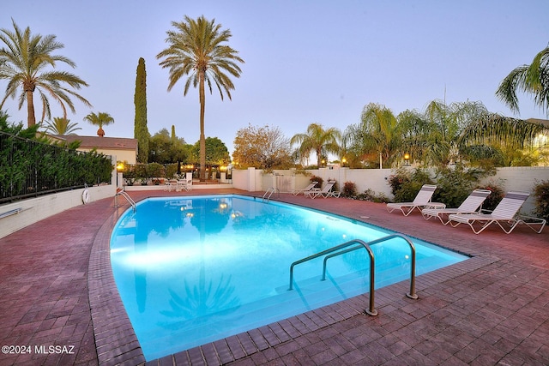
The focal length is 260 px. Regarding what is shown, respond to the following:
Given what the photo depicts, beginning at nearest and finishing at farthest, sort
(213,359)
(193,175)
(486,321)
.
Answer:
(213,359)
(486,321)
(193,175)

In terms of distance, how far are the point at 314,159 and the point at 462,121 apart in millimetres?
14144

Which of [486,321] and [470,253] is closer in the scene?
[486,321]

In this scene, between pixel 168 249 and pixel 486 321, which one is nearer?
pixel 486 321

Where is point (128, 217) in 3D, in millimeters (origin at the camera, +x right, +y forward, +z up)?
(-5460, 9875, -1281)

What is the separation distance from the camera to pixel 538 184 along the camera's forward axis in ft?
24.5

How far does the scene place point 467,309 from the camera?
115 inches

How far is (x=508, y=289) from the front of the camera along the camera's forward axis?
339 cm

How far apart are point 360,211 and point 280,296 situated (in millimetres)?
6912

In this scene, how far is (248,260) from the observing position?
19.2 ft

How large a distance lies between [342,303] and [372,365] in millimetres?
1030

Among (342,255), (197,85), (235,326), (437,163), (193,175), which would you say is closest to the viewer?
(235,326)

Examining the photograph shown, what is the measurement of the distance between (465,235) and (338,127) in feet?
66.1

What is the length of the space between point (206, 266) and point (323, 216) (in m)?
5.83

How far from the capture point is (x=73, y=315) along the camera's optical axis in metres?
2.73

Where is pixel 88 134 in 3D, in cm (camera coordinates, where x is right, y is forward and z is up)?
(-2534, 3609, 667)

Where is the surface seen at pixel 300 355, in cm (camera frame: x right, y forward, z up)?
(21, 217, -141)

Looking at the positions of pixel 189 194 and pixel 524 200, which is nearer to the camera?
pixel 524 200

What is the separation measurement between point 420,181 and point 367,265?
291 inches

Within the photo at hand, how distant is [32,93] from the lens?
48.1 feet

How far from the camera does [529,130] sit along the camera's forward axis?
7.47m

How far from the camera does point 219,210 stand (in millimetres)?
12422

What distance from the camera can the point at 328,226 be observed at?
8758mm
